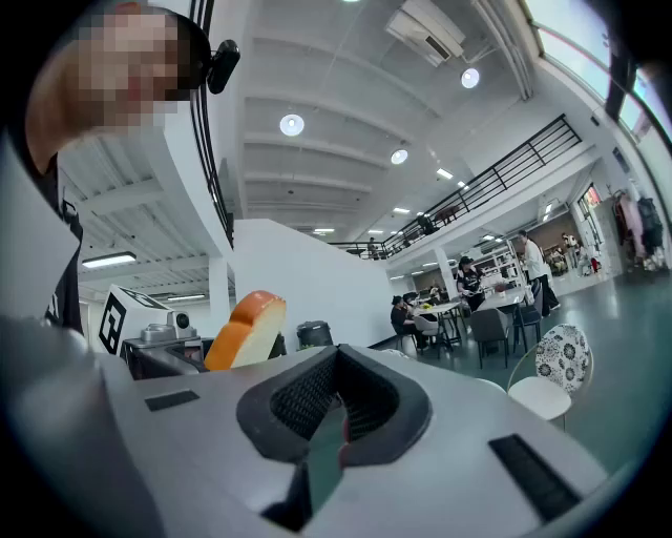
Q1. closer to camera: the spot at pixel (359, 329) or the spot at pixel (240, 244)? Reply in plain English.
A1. The nearer to the camera, of the spot at pixel (359, 329) and the spot at pixel (240, 244), is the spot at pixel (240, 244).

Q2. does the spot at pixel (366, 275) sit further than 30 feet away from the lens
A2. no

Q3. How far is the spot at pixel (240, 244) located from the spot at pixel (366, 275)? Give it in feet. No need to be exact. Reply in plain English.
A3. Straight-line distance, the spot at pixel (240, 244) to the spot at pixel (366, 275): 11 feet.

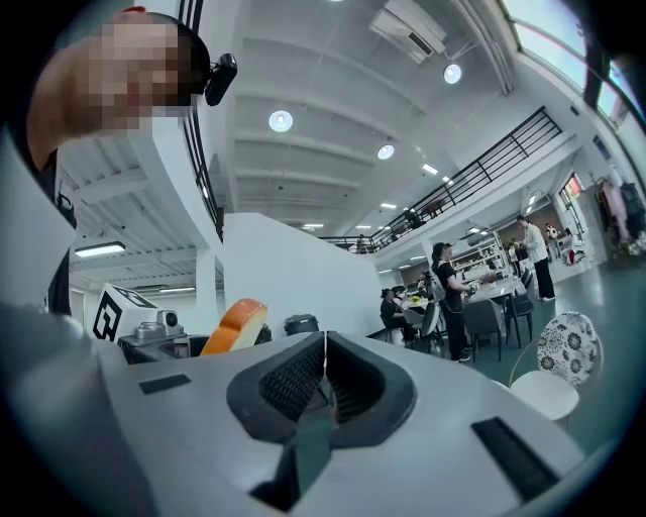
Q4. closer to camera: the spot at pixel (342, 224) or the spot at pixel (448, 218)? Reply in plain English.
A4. The nearer to the camera, of the spot at pixel (342, 224) and the spot at pixel (448, 218), is the spot at pixel (448, 218).

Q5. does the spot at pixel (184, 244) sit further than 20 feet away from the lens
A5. no

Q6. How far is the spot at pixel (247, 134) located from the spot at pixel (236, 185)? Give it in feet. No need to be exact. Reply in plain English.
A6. Straight-line distance, the spot at pixel (247, 134) to the spot at pixel (236, 185): 7 feet.

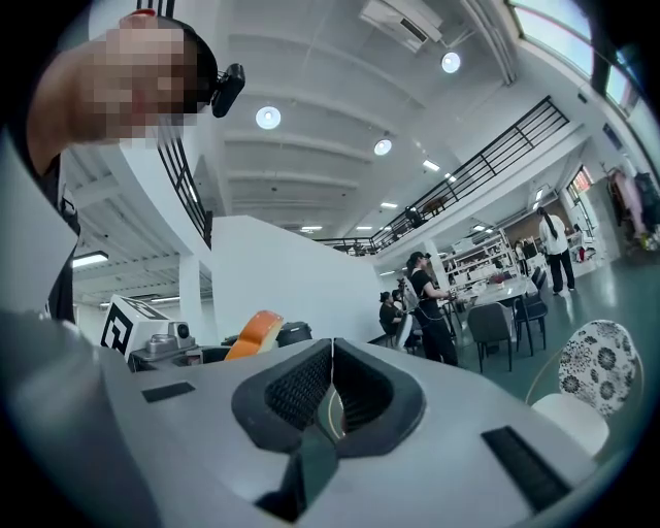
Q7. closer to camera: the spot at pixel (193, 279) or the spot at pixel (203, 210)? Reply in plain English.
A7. The nearer to the camera, of the spot at pixel (193, 279) and the spot at pixel (203, 210), is the spot at pixel (193, 279).

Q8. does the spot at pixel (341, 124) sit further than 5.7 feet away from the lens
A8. yes

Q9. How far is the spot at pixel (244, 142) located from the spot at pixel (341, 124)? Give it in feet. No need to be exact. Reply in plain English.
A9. Straight-line distance, the spot at pixel (244, 142) to the spot at pixel (341, 124): 10 feet.

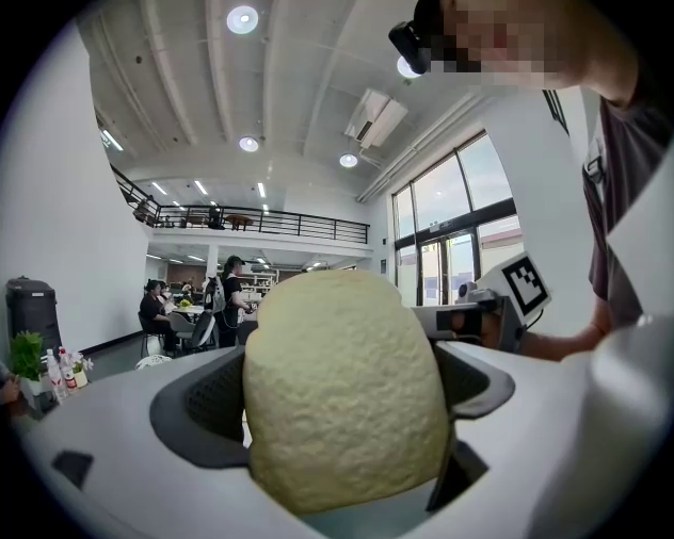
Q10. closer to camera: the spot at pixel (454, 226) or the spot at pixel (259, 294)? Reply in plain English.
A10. The nearer to the camera, of the spot at pixel (454, 226) and the spot at pixel (259, 294), is the spot at pixel (454, 226).

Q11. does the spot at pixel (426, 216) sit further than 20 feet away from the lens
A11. no

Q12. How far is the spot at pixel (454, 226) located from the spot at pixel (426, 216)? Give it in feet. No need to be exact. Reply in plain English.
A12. Straight-line distance, the spot at pixel (454, 226) to the spot at pixel (426, 216): 3 feet.

